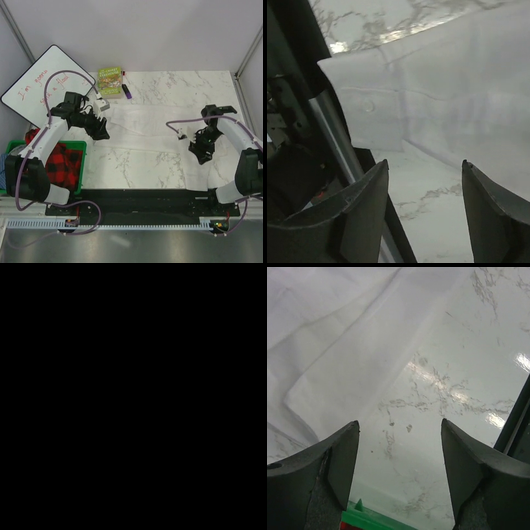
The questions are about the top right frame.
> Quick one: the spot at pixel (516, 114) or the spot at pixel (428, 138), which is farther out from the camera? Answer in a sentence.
It would be the spot at pixel (428, 138).
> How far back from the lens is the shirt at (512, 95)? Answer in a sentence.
Its depth is about 180 mm.
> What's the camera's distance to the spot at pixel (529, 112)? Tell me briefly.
Around 181 mm.
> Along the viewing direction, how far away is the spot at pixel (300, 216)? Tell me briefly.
Roughly 80 mm.
